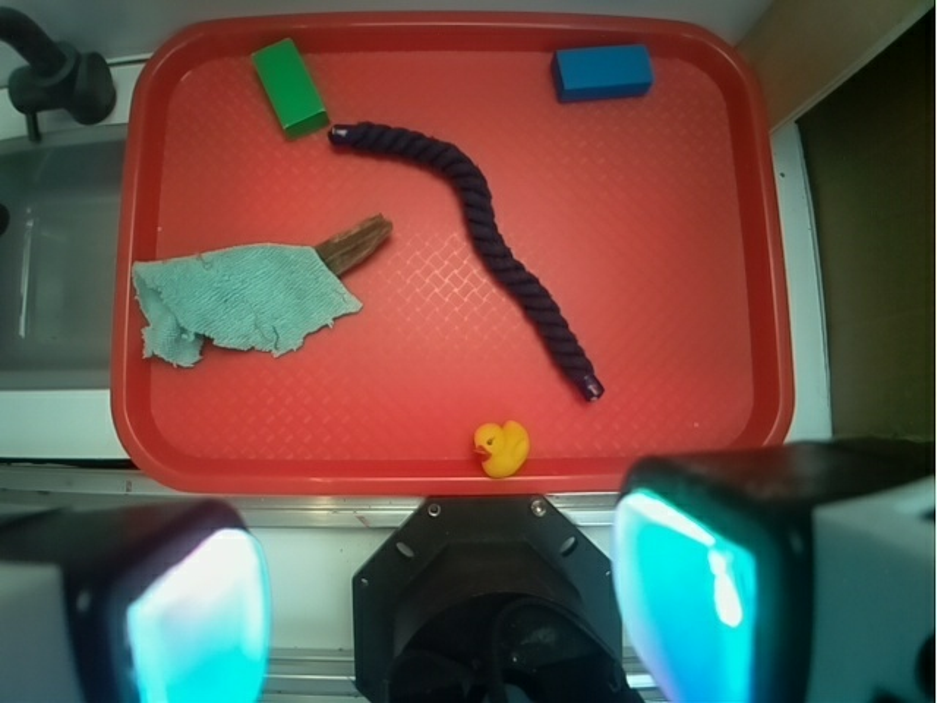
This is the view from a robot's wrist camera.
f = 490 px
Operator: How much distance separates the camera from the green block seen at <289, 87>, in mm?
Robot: 308mm
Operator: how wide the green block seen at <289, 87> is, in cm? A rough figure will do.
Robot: 3cm
